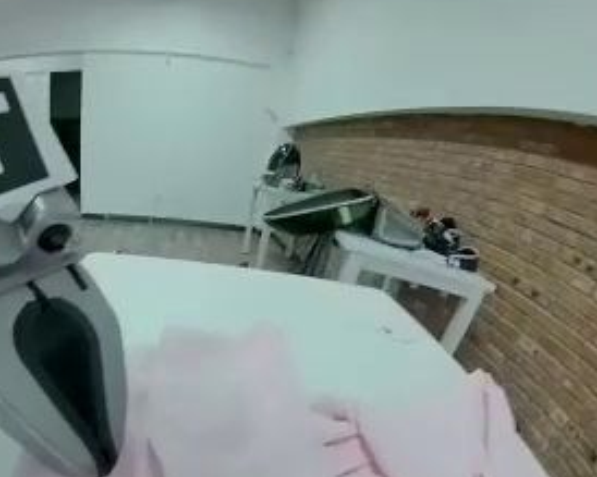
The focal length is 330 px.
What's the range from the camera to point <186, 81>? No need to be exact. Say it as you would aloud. thirteen feet
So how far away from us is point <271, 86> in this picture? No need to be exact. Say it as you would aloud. fourteen feet
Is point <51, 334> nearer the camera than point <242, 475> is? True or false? true
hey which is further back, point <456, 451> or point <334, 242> point <334, 242>
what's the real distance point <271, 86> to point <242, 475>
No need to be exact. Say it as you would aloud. fifteen feet
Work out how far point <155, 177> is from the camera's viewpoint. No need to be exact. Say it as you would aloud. thirteen feet
